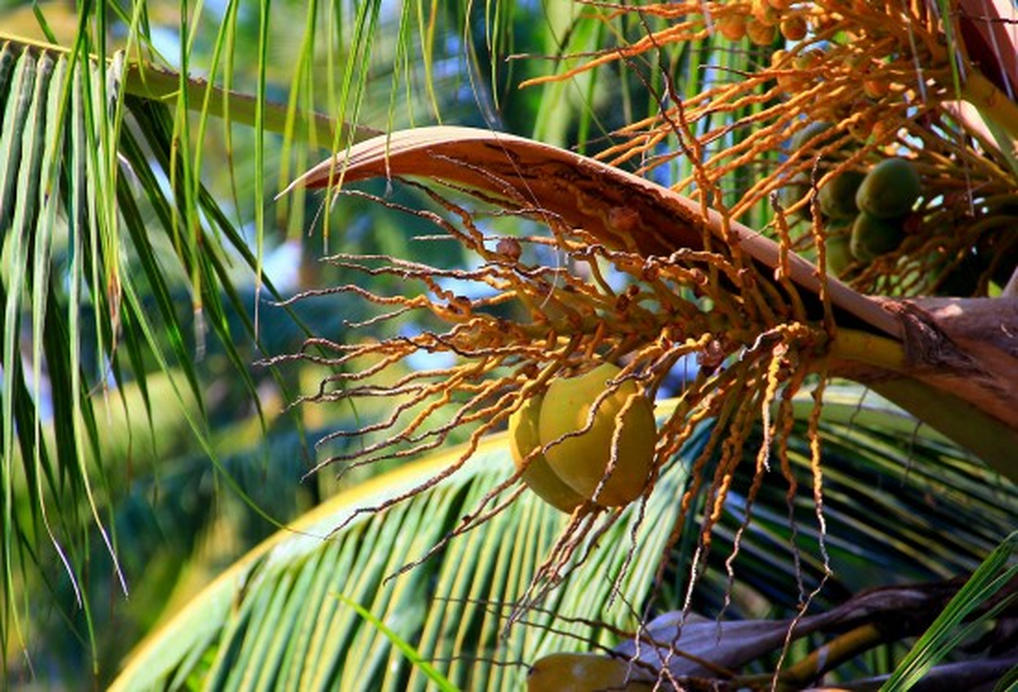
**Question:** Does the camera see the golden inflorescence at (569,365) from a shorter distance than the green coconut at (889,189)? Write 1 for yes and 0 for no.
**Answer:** 1

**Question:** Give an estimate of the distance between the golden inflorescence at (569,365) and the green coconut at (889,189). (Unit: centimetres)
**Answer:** 80.8 centimetres

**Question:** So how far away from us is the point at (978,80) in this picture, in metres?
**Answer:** 3.093 metres

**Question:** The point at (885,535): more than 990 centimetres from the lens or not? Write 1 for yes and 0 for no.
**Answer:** 0

